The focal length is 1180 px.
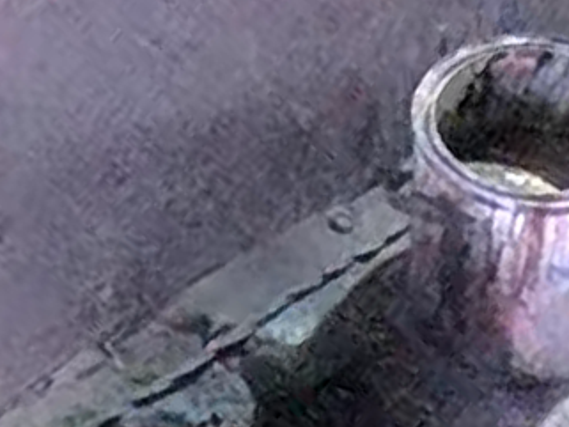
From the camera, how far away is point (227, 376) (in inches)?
36.54

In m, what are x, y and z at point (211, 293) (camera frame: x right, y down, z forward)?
(-0.058, 0.064, 0.951)

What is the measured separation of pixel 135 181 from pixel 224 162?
0.256ft

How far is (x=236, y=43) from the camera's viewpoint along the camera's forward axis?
31.58 inches

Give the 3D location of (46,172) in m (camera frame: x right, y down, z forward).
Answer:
(-0.152, -0.026, 0.767)

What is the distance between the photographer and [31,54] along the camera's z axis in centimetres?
67.8

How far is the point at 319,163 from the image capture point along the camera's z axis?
0.95m

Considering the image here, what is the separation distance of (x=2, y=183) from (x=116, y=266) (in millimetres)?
151

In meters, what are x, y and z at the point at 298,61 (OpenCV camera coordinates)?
(0.010, -0.111, 0.860)

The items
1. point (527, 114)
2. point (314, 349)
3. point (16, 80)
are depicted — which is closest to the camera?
point (16, 80)

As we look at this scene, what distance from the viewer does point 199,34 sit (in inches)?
30.33

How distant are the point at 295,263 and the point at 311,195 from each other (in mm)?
59

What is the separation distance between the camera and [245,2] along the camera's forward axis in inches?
30.83

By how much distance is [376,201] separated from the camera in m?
1.01

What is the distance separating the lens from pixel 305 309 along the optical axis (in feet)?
3.06

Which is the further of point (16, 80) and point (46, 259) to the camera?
point (46, 259)

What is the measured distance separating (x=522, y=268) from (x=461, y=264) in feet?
0.16

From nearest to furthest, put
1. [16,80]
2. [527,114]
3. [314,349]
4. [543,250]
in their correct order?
[16,80], [543,250], [527,114], [314,349]

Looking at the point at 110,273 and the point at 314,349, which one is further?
the point at 314,349

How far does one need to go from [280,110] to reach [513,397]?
0.900ft

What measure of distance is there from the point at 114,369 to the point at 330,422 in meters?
0.19

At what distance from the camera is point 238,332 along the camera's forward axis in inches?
36.63
